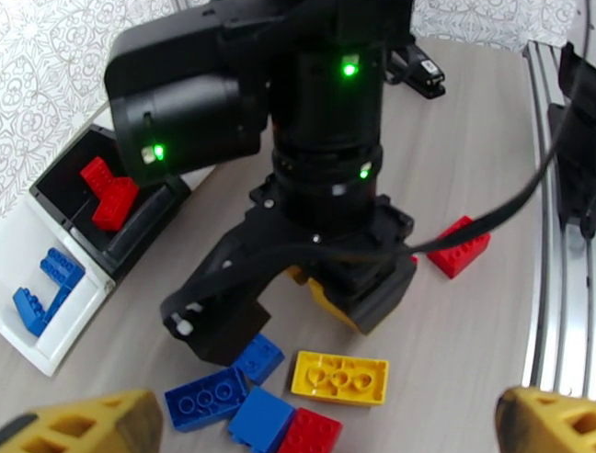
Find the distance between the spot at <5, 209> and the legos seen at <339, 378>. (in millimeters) Close to 595 mm.
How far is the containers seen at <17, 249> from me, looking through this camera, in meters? Roughly 0.370 m from the viewpoint.
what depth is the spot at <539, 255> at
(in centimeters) Close to 29.1 cm.
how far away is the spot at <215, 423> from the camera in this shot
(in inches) 10.2 in.
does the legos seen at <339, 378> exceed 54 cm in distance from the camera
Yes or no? no
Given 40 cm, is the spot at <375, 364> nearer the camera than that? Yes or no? yes
